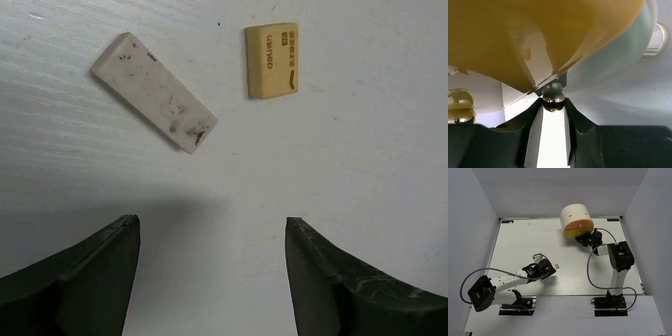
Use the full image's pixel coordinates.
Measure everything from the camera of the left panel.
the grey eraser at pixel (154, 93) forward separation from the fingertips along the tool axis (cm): 4.3
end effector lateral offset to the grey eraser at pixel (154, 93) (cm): left 2.3
